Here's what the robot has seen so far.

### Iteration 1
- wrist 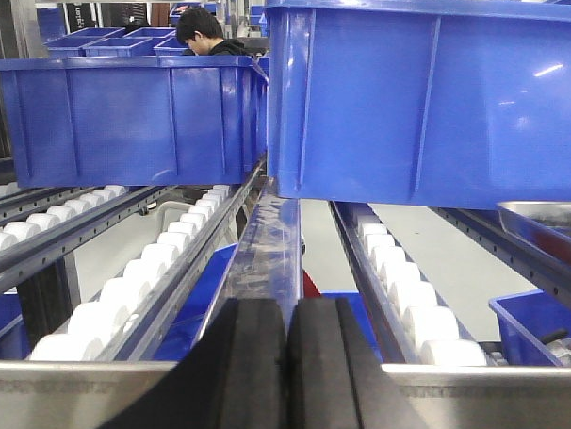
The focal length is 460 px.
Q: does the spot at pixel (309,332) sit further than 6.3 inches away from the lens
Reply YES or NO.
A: NO
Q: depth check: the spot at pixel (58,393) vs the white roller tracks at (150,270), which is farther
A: the white roller tracks at (150,270)
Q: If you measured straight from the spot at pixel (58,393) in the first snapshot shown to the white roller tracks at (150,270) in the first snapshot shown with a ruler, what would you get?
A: approximately 6.9 inches

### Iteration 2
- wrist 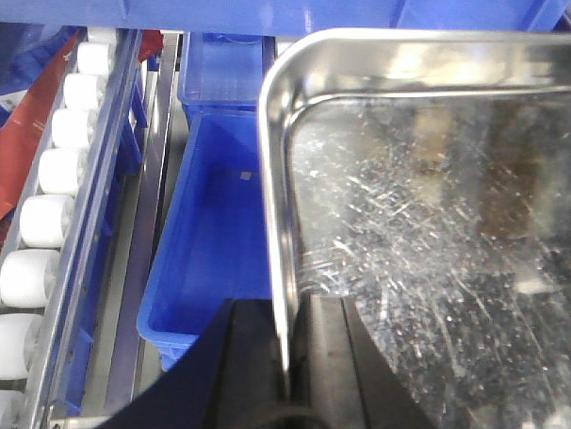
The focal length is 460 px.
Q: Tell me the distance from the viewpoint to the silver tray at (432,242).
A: approximately 7.0 inches
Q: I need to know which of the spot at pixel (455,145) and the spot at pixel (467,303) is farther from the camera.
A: the spot at pixel (455,145)
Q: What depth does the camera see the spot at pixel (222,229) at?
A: approximately 33.1 inches
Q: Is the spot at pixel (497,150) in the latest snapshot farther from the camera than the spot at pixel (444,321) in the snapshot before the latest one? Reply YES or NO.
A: NO
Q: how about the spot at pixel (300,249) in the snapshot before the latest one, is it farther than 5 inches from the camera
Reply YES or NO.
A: YES
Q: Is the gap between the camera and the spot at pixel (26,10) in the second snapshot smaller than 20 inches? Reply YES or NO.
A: YES
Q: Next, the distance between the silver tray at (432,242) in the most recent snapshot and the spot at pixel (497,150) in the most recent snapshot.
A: approximately 2.3 inches
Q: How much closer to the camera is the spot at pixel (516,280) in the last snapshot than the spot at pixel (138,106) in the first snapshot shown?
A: 16.9 inches
